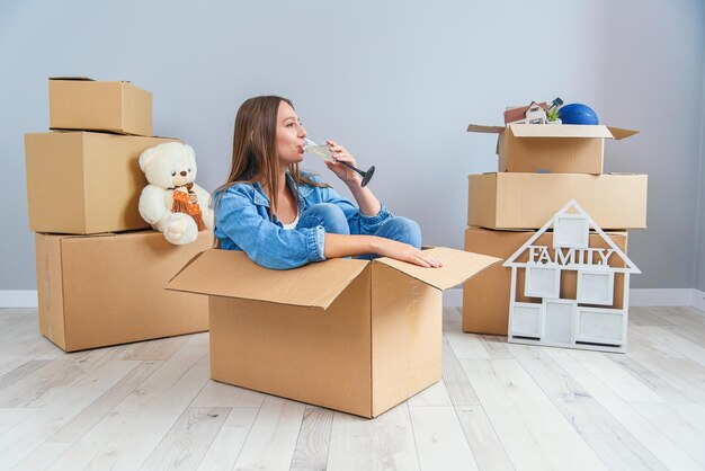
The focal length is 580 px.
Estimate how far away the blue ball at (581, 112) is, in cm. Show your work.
Edges: (557, 115), (598, 116)
Actual size ~ 12.4 cm
Size in pixels = sqrt((598 - 557)**2 + (116 - 115)**2) = 41 px
Distance = focal length * actual size / size in pixels = 580 * 12.4 / 41 = 175.4 cm
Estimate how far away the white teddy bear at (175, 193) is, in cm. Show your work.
Edges: (175, 141), (176, 245)
Actual size ~ 32.0 cm
Size in pixels = sqrt((176 - 175)**2 + (245 - 141)**2) = 104 px
Distance = focal length * actual size / size in pixels = 580 * 32.0 / 104 = 178.5 cm
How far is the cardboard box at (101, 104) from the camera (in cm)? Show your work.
Edges: (48, 102), (153, 109)
Actual size ~ 30.9 cm
Size in pixels = sqrt((153 - 48)**2 + (109 - 102)**2) = 105 px
Distance = focal length * actual size / size in pixels = 580 * 30.9 / 105 = 170.7 cm
